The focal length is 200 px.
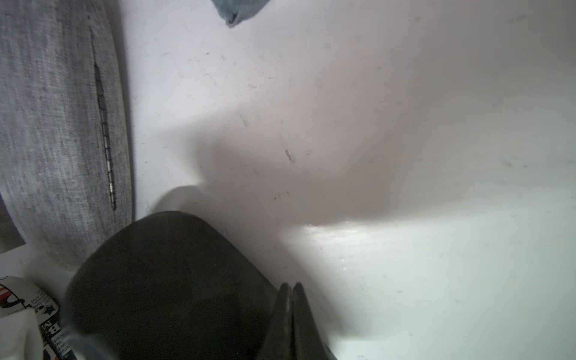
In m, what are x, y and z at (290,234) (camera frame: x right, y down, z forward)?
(0.002, 0.033, 0.128)

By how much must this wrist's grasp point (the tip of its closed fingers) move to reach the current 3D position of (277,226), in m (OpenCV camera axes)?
(-0.007, -0.022, 0.032)

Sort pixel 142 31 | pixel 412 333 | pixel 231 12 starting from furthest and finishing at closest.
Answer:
pixel 412 333
pixel 142 31
pixel 231 12

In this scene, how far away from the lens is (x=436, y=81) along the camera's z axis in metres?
0.091

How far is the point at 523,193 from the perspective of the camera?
0.320 ft

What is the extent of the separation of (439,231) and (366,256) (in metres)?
0.041

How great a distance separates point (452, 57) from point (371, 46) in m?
0.035

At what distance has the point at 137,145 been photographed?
0.418 feet

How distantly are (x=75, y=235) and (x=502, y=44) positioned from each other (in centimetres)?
22.7

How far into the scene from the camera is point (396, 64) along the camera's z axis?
0.091m

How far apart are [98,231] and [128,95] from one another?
7.7 centimetres

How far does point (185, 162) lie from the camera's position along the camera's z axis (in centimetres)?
12.5

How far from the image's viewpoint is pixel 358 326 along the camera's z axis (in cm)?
14.0

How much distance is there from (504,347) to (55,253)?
27.8 cm

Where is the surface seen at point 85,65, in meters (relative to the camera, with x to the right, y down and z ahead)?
(-0.094, -0.049, 0.093)

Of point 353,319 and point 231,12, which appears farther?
point 353,319

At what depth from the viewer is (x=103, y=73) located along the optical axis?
100 mm

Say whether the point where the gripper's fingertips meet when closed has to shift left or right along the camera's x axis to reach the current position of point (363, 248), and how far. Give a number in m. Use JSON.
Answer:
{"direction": "right", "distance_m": 0.045}

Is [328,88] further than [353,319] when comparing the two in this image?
No

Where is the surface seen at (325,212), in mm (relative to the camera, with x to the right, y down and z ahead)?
(22, 19, 119)

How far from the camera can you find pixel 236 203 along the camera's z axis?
12.7 cm

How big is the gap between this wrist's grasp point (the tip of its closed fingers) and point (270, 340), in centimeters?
3.3

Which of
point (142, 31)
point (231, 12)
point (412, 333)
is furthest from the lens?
point (412, 333)

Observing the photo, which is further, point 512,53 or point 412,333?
point 412,333

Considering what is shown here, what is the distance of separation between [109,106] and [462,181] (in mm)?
185

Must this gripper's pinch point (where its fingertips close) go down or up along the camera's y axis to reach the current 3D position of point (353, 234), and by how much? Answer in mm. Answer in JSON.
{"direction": "up", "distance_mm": 20}

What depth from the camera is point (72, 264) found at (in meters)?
0.124
